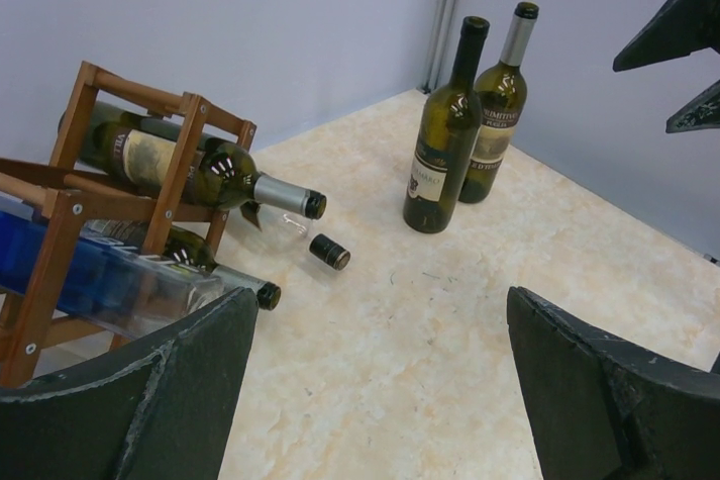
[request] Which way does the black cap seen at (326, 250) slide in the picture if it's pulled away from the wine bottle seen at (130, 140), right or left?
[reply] right
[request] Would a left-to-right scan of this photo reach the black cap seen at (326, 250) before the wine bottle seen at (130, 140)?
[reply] no
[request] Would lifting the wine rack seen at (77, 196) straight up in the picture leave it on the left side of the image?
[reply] yes
